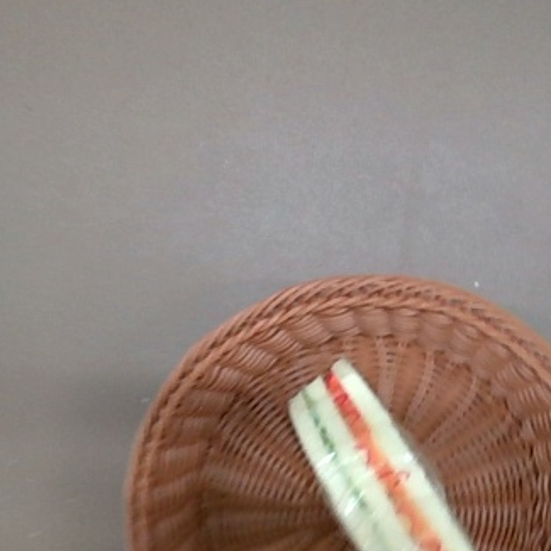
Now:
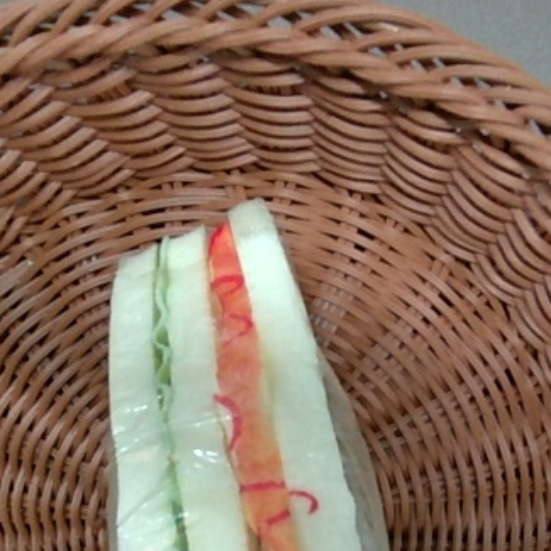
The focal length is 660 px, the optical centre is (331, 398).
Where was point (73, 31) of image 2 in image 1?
[257, 323]
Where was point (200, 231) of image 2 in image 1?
[320, 379]
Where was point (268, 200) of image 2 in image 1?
[342, 352]
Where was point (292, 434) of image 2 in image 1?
[390, 452]
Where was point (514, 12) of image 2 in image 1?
[426, 230]
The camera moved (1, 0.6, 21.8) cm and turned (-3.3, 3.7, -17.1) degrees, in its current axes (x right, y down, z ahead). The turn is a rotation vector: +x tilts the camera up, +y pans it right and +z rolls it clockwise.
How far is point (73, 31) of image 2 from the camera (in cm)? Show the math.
Same point in image 1: (257, 323)
Lens distortion: small
Corrected for the turn = (257, 323) rotated by (3.3, -3.7, 17.1) degrees = (245, 259)
Shift in y = 259 - 31 = 228 px
Pixels from centre = 259 - 398 = -139 px
Depth = (focal length * move down - pixels from centre * move ahead) / shift = (660 * 0.6 - (-139) * 21.8) / 228 = (396 - (-3030.2)) / 228 = 3426.2 / 228 = 15.0 cm
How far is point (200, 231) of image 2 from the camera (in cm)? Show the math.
Same point in image 1: (320, 379)
Lens distortion: small
Corrected for the turn = (320, 379) rotated by (3.3, -3.7, 17.1) degrees = (290, 333)
Shift in y = 333 - 231 = 102 px
Pixels from centre = 333 - 398 = -65 px
Depth = (focal length * move down - pixels from centre * move ahead) / shift = (660 * 0.6 - (-65) * 21.8) / 102 = (396 - (-1417)) / 102 = 1813 / 102 = 17.8 cm
